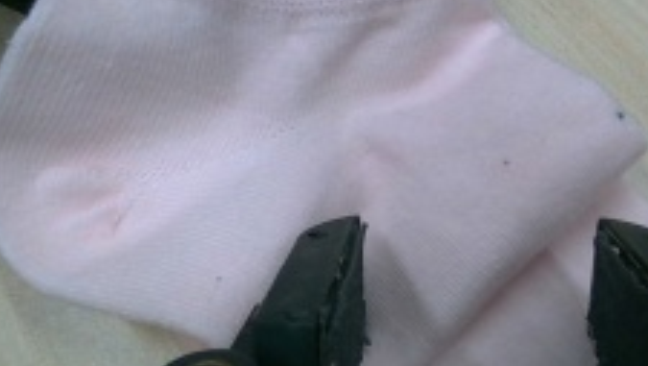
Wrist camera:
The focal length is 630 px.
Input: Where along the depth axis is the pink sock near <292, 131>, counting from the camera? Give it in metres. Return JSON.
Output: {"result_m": 0.105}
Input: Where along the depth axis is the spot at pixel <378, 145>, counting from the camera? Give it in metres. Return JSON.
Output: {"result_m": 0.104}
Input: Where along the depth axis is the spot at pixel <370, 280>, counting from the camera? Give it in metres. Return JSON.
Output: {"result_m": 0.098}
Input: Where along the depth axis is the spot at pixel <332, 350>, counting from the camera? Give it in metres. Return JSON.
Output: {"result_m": 0.071}
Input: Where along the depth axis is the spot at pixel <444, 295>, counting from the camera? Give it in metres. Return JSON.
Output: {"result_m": 0.098}
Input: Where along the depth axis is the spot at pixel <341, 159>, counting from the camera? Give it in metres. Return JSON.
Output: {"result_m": 0.103}
